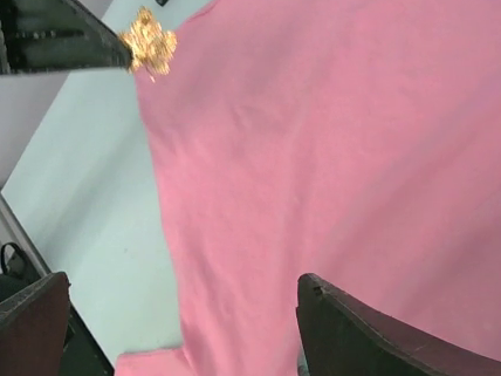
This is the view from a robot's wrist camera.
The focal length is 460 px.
Measured against the claw, the cloth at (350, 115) lies right.
In the gripper's forward direction, the gap from the tips to the cloth measures 23.0 cm.
